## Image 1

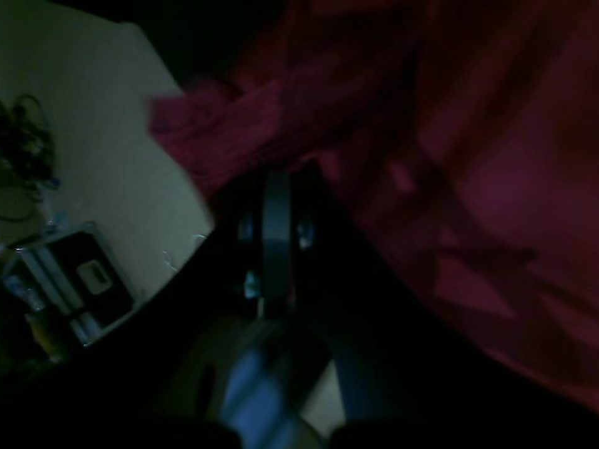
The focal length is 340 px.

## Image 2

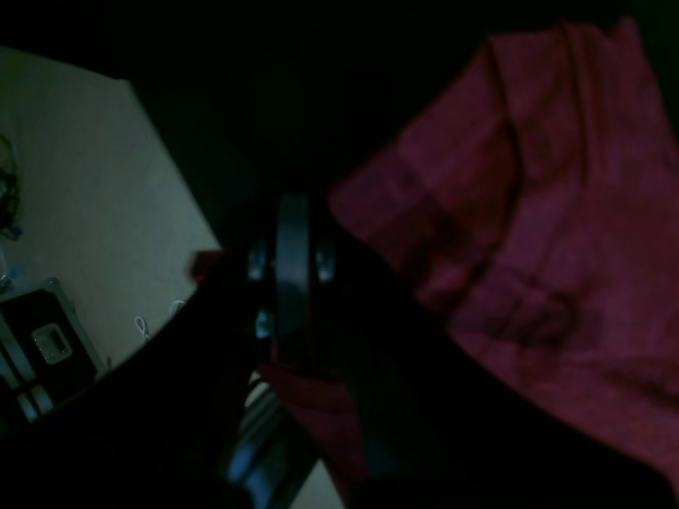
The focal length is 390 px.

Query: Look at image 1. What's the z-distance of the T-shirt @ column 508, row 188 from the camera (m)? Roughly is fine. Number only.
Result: 0.11
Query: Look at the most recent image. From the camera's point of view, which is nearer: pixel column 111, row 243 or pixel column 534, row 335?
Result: pixel column 534, row 335
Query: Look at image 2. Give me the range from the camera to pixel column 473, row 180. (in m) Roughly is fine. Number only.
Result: 0.16
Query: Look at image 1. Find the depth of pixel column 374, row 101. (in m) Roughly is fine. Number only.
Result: 0.12
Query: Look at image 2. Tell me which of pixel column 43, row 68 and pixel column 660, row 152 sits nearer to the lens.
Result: pixel column 660, row 152
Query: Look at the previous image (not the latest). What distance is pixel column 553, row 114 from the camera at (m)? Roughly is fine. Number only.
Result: 0.10
